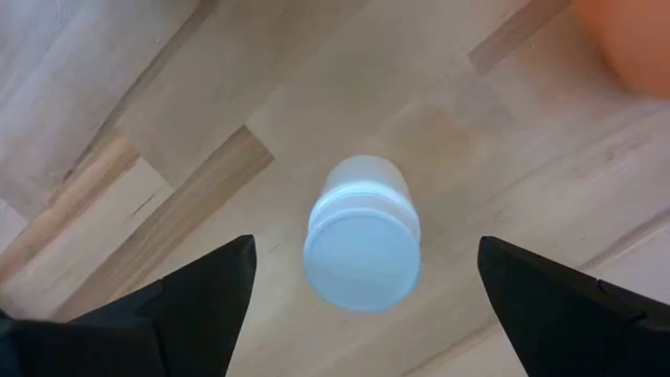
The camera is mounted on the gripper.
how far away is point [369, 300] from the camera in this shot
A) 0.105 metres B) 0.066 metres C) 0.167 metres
A
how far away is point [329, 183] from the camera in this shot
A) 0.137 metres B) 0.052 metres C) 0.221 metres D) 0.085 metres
A
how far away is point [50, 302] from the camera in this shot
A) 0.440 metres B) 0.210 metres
B
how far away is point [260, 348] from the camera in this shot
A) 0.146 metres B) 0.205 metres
B
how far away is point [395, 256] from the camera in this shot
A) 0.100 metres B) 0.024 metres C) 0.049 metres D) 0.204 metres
A
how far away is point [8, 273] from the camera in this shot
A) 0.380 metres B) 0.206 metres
B
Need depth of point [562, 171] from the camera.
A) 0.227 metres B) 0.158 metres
B
